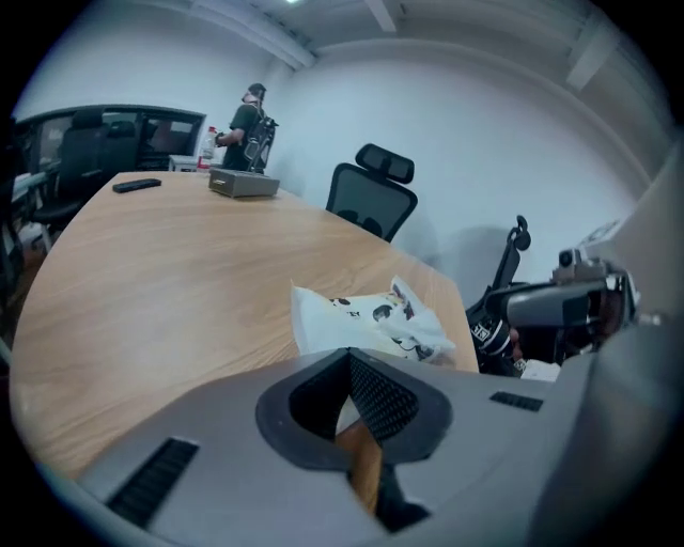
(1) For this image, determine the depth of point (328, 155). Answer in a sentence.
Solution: Measured from the camera, point (328, 155) is 57.1in away.
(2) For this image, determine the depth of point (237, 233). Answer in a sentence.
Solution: Measured from the camera, point (237, 233) is 9.9in away.
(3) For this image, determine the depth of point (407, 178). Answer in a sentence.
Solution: Measured from the camera, point (407, 178) is 33.0in away.
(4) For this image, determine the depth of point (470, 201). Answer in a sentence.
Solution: Measured from the camera, point (470, 201) is 38.0in away.
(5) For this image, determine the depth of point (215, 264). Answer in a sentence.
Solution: Measured from the camera, point (215, 264) is 6.6in away.
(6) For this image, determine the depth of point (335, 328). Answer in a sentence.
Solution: Measured from the camera, point (335, 328) is 5.0in away.
